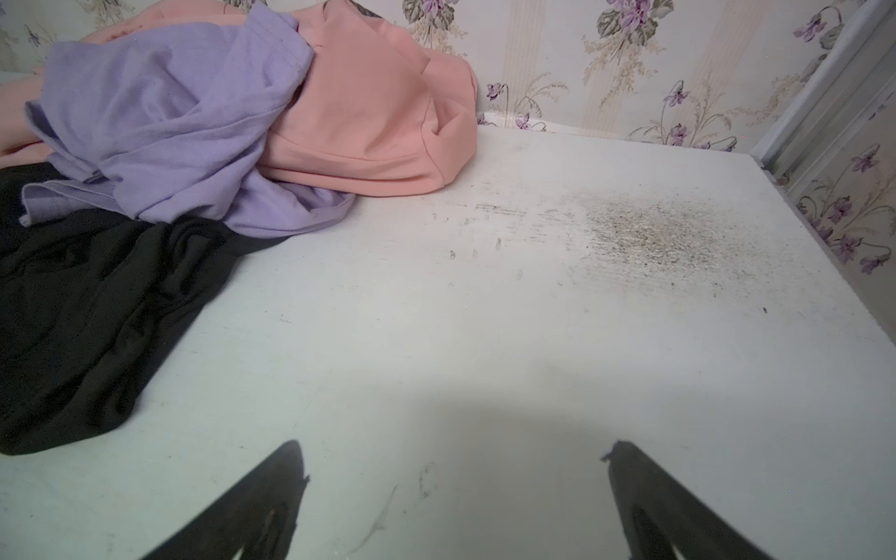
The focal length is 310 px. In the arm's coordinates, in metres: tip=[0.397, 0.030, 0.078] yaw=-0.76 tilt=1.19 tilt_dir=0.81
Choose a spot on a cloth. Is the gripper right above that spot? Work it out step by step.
Cloth: at (374, 133)
Going straight down, the gripper lands at: (449, 500)
Offset right in the picture ~ -0.057 m
Offset up in the picture ~ 0.216 m
Picture right, in the arm's axes = (cos(yaw), sin(yaw)) = (cos(-0.76), sin(-0.76)) = (0.725, -0.689)
Picture up, in the arm's axes = (-sin(yaw), cos(yaw)) = (0.689, 0.725)
Move = offset right * picture right + offset up * picture up = -0.057 * (0.725, -0.689) + 0.216 * (0.689, 0.725) = (0.107, 0.196) m
Target = tip + move = (0.397, 0.030) + (0.107, 0.196) = (0.504, 0.226) m
Length of the move = sqrt(0.107**2 + 0.196**2) = 0.223 m
Lined up (within 0.02 m)? 0.223 >= 0.02, so no
